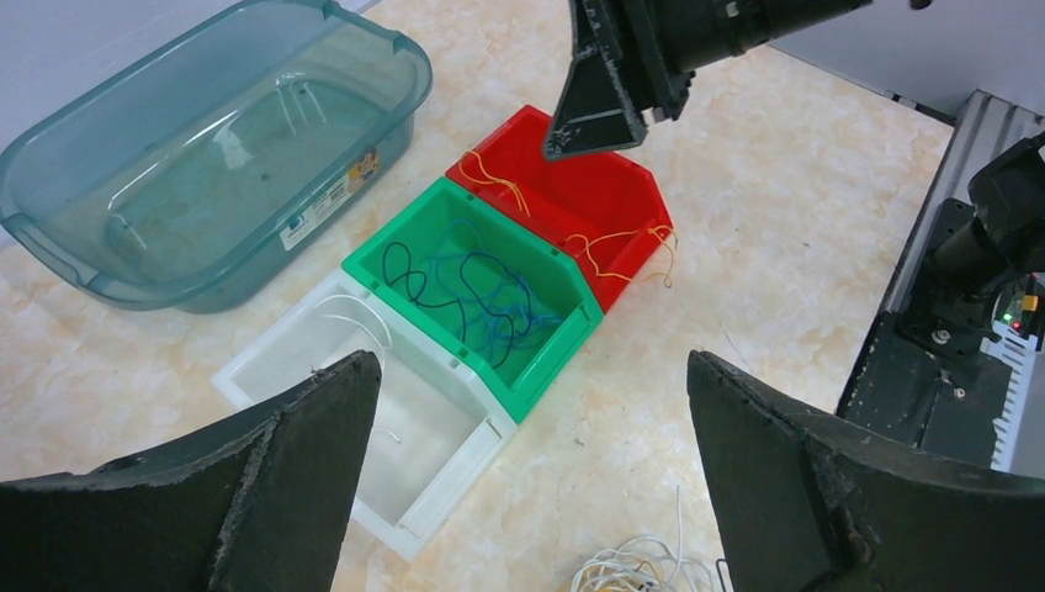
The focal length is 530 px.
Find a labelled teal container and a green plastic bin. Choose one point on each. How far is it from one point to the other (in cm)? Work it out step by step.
Labelled teal container: pixel (179, 181), depth ≈ 54.3 cm
Green plastic bin: pixel (488, 289), depth ≈ 49.1 cm
Difference across the image ≈ 34.2 cm
Depth difference = 54.3 - 49.1 = 5.2 cm
Distance = √(difference across the image² + depth difference²) = √(34.2² + 5.2²) = 34.6 cm
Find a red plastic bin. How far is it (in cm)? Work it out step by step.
Position in the image: (593, 197)
Opposite edges: (497, 130), (647, 259)
Size in pixels = √((647 - 497)² + (259 - 130)²) = 198 px
Actual size ≈ 18.2 cm
Distance from the camera = focal length · actual size / size in pixels = 530 · 18.2 / 198 = 48.7 cm
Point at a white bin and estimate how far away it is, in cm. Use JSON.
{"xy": [444, 426], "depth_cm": 43.3}
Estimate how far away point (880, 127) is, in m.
0.633
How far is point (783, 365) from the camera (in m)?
0.475
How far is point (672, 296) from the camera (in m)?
0.504
